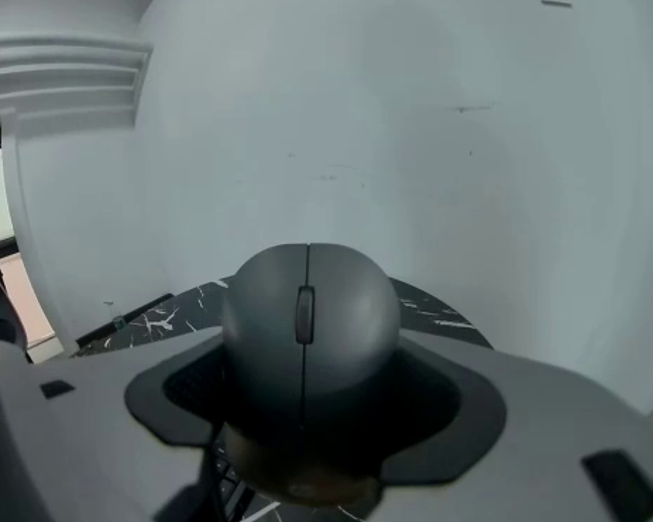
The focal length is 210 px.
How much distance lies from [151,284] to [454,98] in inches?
82.98

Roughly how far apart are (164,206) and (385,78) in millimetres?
1475

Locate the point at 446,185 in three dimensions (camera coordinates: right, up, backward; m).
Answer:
(0.282, 0.166, -0.445)

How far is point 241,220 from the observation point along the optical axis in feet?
2.69

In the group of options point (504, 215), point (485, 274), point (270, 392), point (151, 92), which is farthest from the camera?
point (151, 92)

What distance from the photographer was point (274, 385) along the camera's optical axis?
0.240 feet

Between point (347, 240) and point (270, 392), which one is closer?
point (270, 392)

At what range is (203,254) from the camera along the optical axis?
1082 millimetres

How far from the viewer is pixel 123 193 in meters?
1.12

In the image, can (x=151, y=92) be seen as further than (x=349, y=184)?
Yes

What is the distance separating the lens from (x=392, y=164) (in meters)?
0.48

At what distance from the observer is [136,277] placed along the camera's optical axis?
1.31m

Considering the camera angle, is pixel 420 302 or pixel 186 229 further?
pixel 186 229

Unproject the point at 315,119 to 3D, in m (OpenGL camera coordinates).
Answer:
(-0.026, 0.397, -0.516)

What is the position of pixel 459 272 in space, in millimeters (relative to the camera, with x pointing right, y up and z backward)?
(336, -38, -508)

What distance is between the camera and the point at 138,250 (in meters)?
1.31

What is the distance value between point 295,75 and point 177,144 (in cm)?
80.0

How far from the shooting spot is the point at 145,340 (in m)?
0.38

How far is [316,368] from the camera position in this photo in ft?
0.23

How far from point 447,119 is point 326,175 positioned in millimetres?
345

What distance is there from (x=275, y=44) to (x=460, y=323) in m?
0.90

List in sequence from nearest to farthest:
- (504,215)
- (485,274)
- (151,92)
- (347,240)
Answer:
(504,215), (485,274), (347,240), (151,92)

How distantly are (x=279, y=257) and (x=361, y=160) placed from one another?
51.5 cm
